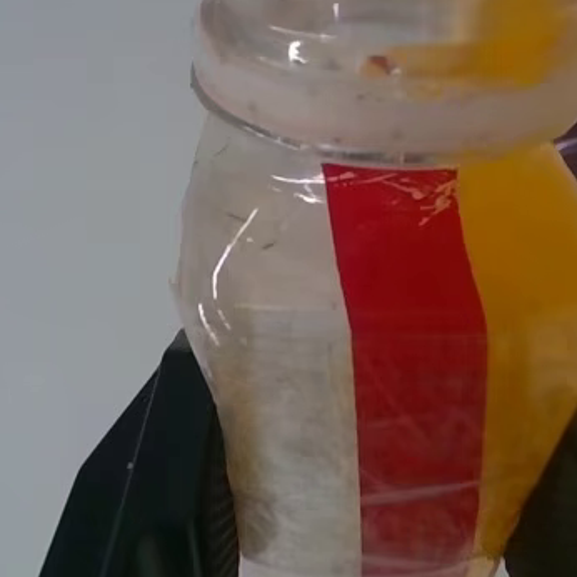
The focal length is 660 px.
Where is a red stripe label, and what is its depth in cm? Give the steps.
Pixel: (409, 404)
Opposite edges: (357, 418), (482, 411)
Size in pixels = sqrt((482 - 357)^2 + (418 - 411)^2) = 125 px
Actual size ≈ 1.1 cm
Distance from the camera = focal length * actual size / size in pixels = 660 * 1.1 / 125 = 5.8 cm
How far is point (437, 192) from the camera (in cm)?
6.3
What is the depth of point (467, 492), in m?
0.07
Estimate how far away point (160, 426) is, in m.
0.07
